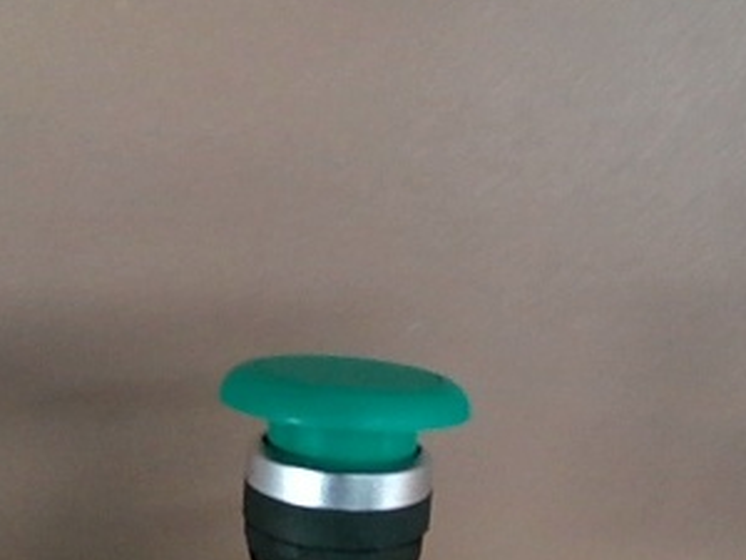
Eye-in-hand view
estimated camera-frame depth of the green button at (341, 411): 14.0 centimetres
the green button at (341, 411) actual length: 3.3 centimetres
